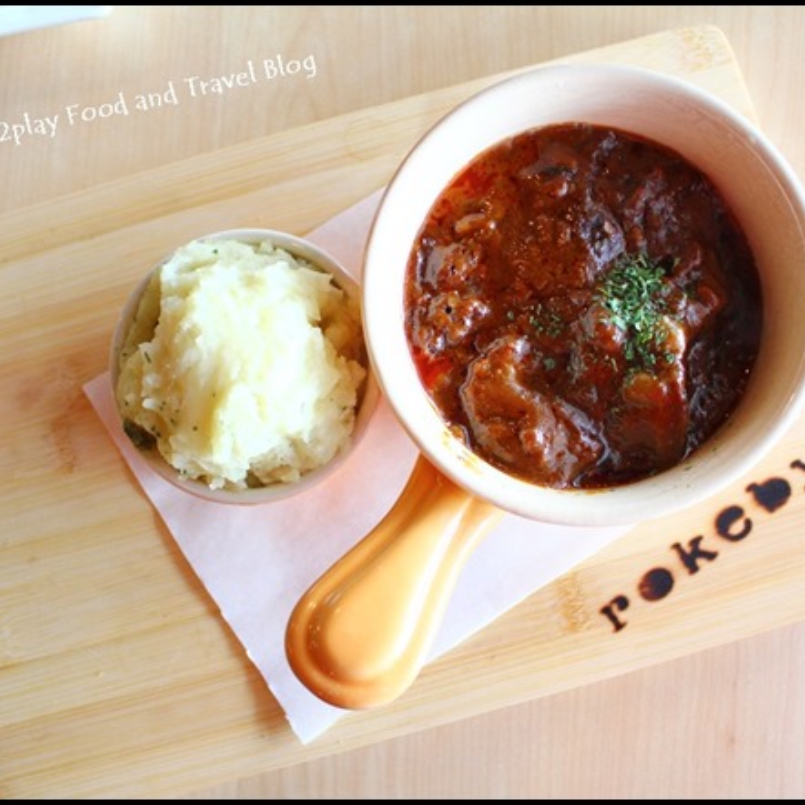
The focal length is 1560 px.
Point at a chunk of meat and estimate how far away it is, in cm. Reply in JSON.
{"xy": [525, 417], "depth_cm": 42.5}
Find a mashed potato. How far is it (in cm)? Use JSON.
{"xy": [243, 365], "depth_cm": 45.2}
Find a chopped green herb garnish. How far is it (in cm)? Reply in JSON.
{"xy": [636, 308], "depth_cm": 42.3}
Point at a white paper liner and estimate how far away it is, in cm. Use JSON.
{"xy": [330, 527], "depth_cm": 49.8}
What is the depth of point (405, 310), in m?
0.438
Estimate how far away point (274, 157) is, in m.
0.518
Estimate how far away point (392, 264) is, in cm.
43.2
